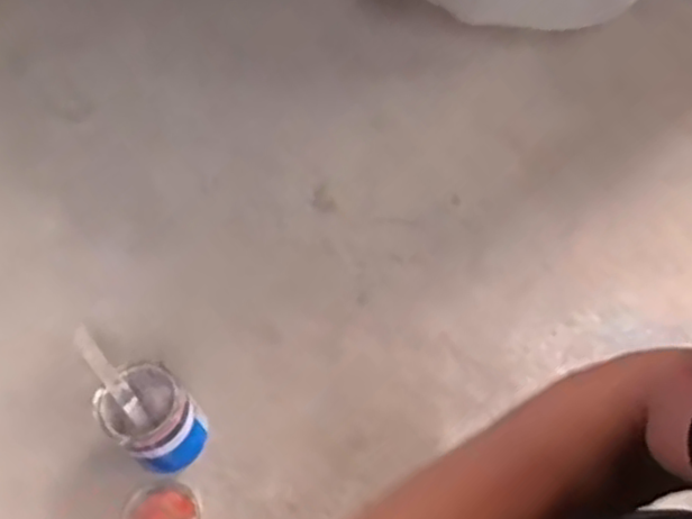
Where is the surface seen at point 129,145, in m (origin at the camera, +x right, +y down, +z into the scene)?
(-0.572, -0.302, 2.032)

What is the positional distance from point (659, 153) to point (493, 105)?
418 mm

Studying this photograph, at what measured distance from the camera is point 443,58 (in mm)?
1897

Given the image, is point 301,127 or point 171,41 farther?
point 171,41

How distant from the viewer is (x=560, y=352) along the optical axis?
1555 mm

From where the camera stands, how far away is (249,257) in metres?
1.911

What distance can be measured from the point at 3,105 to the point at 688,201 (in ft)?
5.723

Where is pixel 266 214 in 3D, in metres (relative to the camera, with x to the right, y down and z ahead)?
(-0.202, -0.116, 1.942)

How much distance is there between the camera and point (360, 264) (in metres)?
1.783

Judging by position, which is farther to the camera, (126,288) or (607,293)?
(126,288)

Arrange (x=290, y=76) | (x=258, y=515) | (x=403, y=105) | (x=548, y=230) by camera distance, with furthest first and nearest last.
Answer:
(x=290, y=76), (x=403, y=105), (x=548, y=230), (x=258, y=515)

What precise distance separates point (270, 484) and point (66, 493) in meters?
0.387

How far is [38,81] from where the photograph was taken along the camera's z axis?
80.83 inches

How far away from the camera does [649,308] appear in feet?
5.152

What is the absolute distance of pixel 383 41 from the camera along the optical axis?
6.424 feet

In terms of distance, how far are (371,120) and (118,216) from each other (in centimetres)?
70.9

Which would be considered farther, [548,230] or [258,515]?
[548,230]

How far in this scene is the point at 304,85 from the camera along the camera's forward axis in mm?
2008

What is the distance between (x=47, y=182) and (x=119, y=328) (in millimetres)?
456

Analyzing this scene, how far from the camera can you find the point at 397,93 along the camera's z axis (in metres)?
1.847

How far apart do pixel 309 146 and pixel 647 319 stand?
3.018 feet

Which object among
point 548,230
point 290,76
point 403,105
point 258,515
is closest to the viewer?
point 258,515

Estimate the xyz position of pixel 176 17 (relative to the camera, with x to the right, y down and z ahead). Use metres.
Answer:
(-0.502, -0.720, 2.275)
